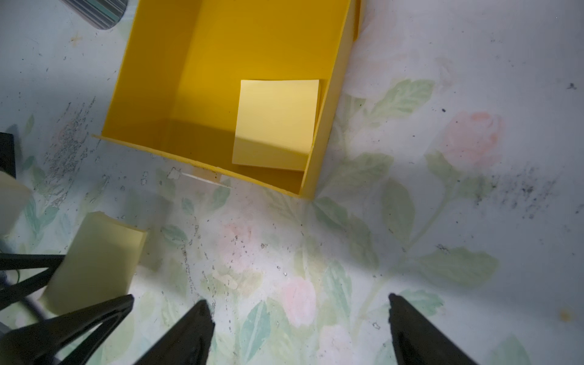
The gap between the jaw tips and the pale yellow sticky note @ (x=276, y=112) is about 6.1 inches.
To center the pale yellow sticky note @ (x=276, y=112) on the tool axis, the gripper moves 0.9 inches to the left and 2.5 inches up.
